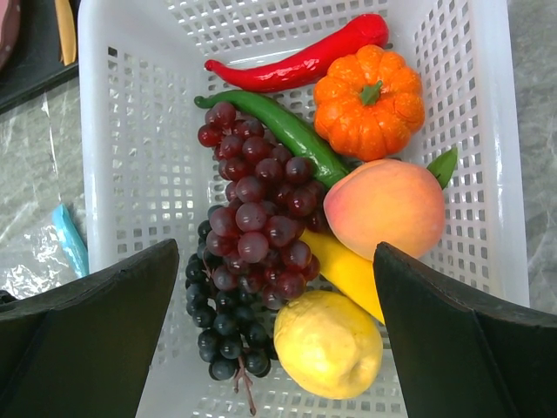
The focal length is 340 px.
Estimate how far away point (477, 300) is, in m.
0.08
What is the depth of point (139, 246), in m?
0.26
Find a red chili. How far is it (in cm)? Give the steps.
Position in the image: (302, 69)
Edges: (226, 81), (388, 33)
Span in the image = √((388 − 226)² + (81 − 33)²) = 169 px
Actual span ≈ 13.8 cm
Distance = focal length × actual span ÷ span in the image = 340 × 13.8 ÷ 169 = 27.8 cm
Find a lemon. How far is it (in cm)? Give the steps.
Position in the image: (327, 339)
Edges: (289, 304), (369, 385)
Span in the image = √((369 − 289)² + (385 − 304)²) = 114 px
Actual span ≈ 7.7 cm
Distance = focal length × actual span ÷ span in the image = 340 × 7.7 ÷ 114 = 23.0 cm
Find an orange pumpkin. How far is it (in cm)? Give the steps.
Position in the image: (370, 112)
Edges: (331, 65), (407, 144)
Span in the image = √((407 − 331)² + (144 − 65)²) = 110 px
Actual span ≈ 7.8 cm
Distance = focal length × actual span ÷ span in the image = 340 × 7.8 ÷ 110 = 24.1 cm
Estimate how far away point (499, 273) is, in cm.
17.5
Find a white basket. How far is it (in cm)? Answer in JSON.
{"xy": [153, 182], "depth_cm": 27.7}
